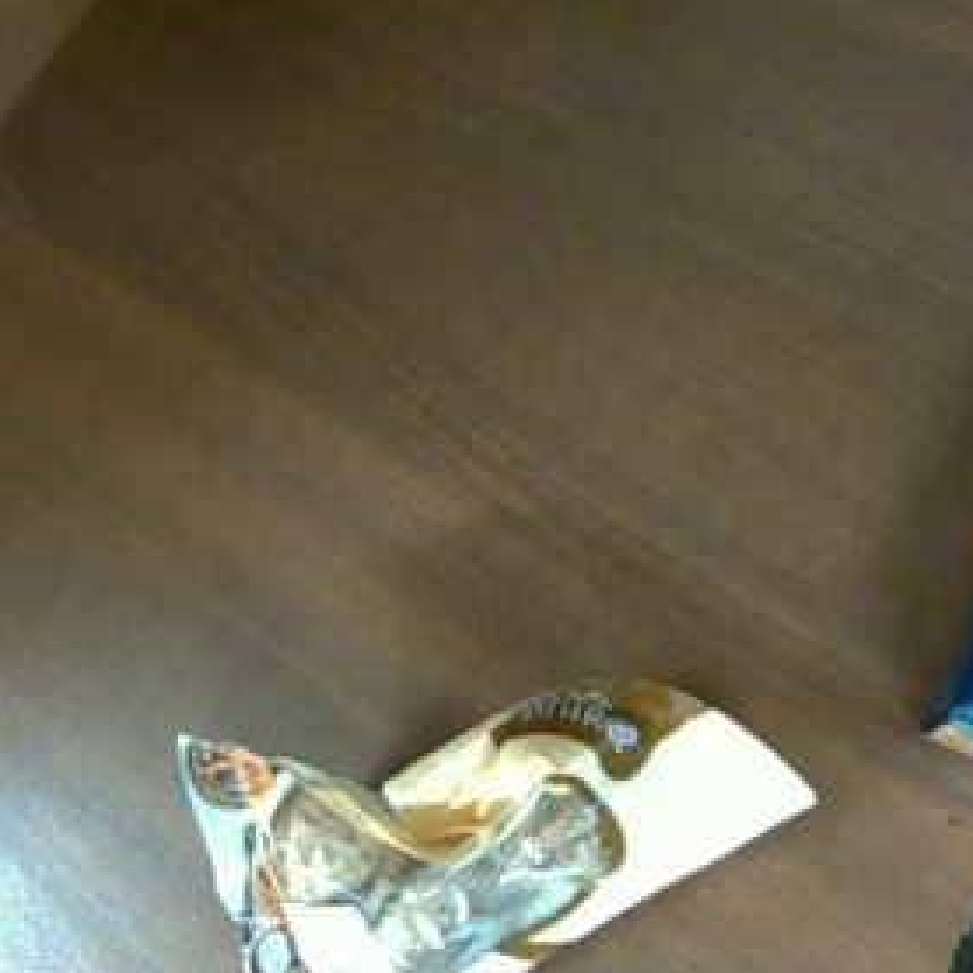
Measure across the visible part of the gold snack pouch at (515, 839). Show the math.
Physical size ≈ 19.7 cm
Opposite edges: (238, 923), (781, 760)
Apparent size = √((781 - 238)² + (923 - 760)²) = 567 px
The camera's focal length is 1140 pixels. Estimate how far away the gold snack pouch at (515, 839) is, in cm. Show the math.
Depth = focal length × physical size / apparent size = 1140 × 19.7 / 567 = 39.6 cm
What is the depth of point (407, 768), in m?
0.448
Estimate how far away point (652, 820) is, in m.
0.394
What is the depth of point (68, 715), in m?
0.487
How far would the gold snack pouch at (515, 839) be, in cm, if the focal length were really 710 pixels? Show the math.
Depth = focal length × physical size / apparent size = 710 × 19.7 / 567 = 24.7 cm
